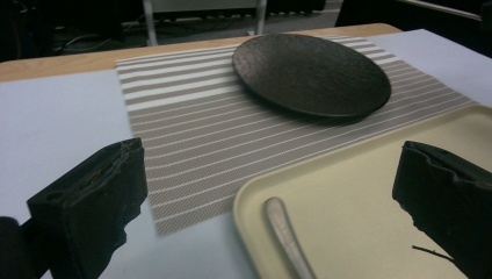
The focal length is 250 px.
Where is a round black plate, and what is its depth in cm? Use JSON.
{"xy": [304, 72], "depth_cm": 35.2}
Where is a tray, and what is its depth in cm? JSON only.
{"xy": [357, 234], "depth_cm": 19.2}
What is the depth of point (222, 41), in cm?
46.0
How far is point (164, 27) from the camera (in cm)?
190.1
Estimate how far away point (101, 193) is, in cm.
6.4
